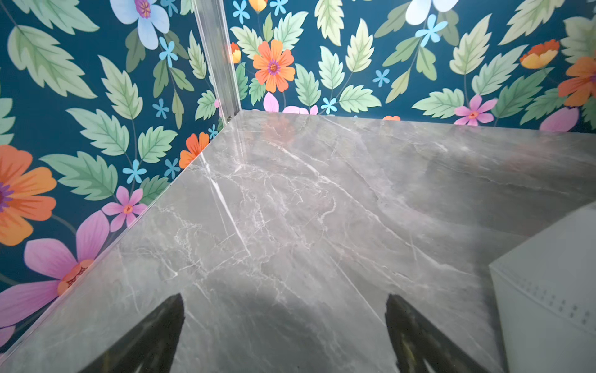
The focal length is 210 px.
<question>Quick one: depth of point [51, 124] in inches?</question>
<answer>8.4</answer>
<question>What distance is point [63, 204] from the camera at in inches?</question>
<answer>9.1</answer>
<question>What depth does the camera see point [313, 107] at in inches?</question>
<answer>18.5</answer>
